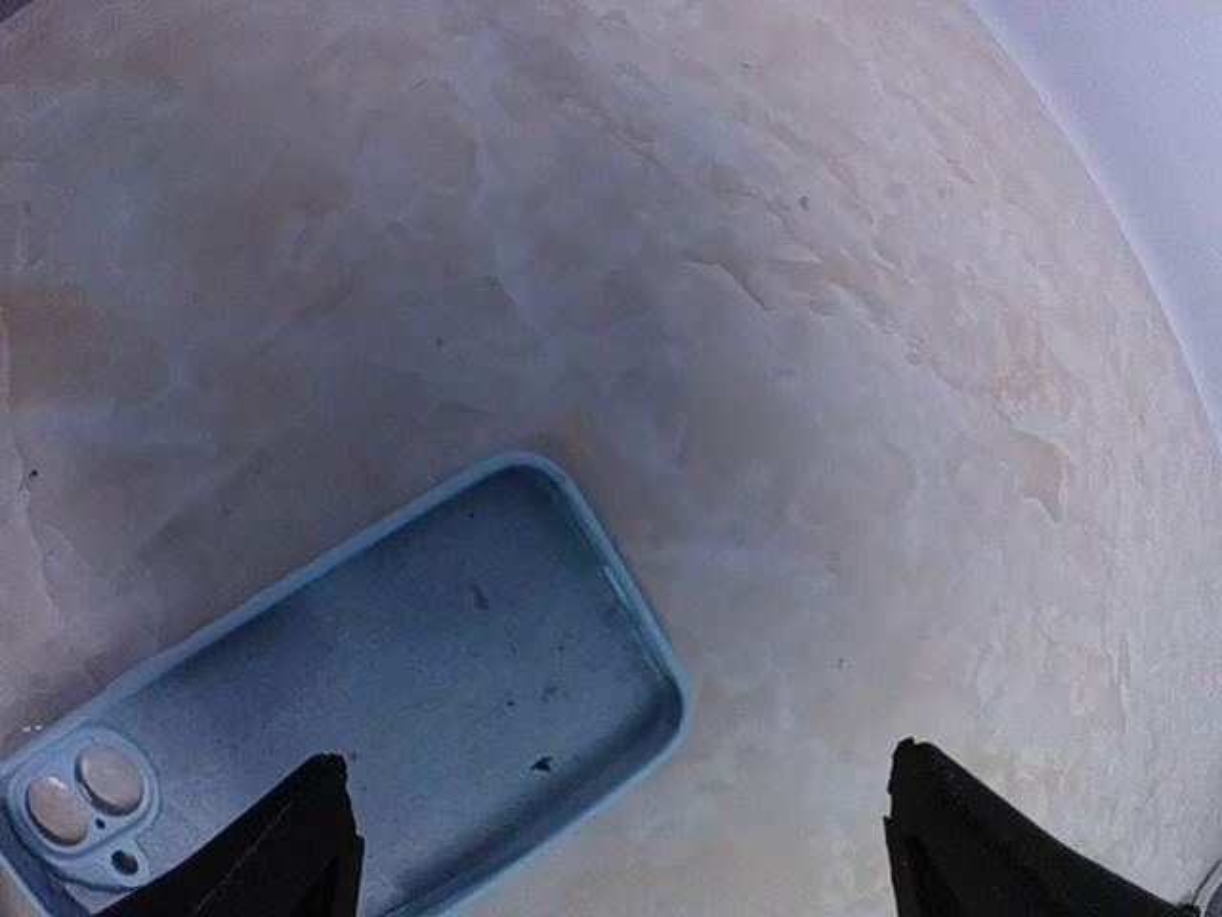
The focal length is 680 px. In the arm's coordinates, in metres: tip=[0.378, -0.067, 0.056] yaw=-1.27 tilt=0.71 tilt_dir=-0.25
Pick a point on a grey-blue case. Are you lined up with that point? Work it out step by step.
Grey-blue case: pixel (472, 648)
Spot straight below the gripper: (533, 728)
Offset right in the picture ≈ -0.012 m
Offset up in the picture ≈ 0.018 m
Picture right, in the arm's axes = (cos(yaw), sin(yaw)) = (cos(-1.27), sin(-1.27)) = (0.296, -0.955)
Picture up, in the arm's axes = (-sin(yaw), cos(yaw)) = (0.955, 0.296)
Move = offset right · picture right + offset up · picture up = -0.012 · (0.296, -0.955) + 0.018 · (0.955, 0.296) = (0.014, 0.017) m
Target = tip + move = (0.378, -0.067) + (0.014, 0.017) = (0.392, -0.050) m
Length of the move = √(0.014² + 0.017²) = 0.022 m
Lined up (within 0.02 m)? 0.022 ≥ 0.02, so no
